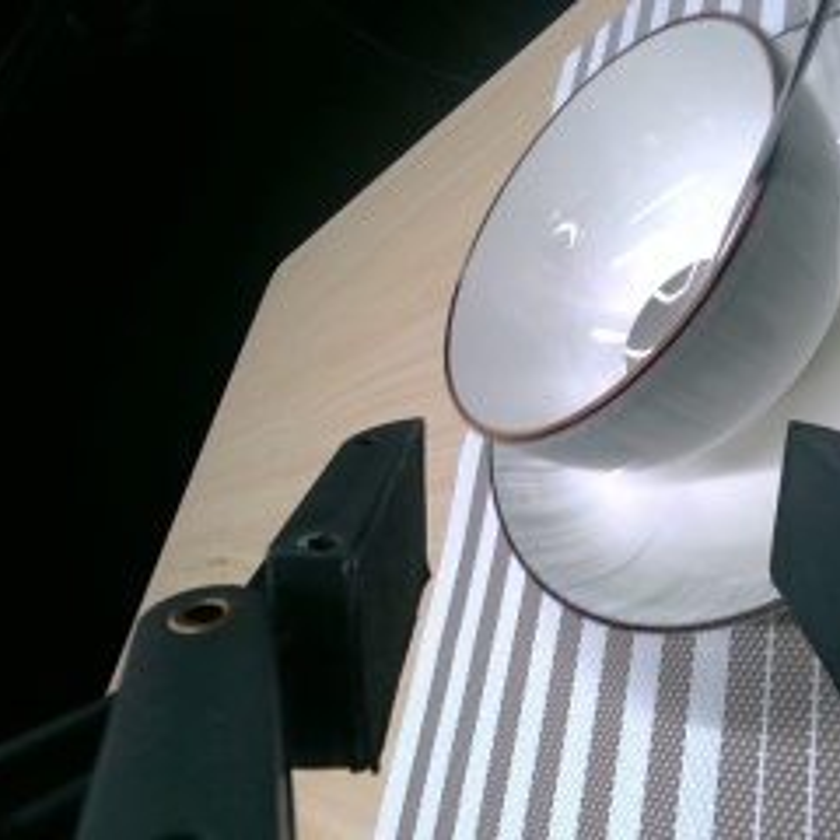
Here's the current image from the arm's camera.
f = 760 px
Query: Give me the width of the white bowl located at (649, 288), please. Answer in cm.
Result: The width across the white bowl located at (649, 288) works out to 10.3 cm.
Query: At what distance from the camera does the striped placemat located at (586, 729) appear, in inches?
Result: The camera sees the striped placemat located at (586, 729) at a depth of 8.7 in.
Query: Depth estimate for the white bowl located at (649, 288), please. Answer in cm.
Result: The depth of the white bowl located at (649, 288) is 23.6 cm.
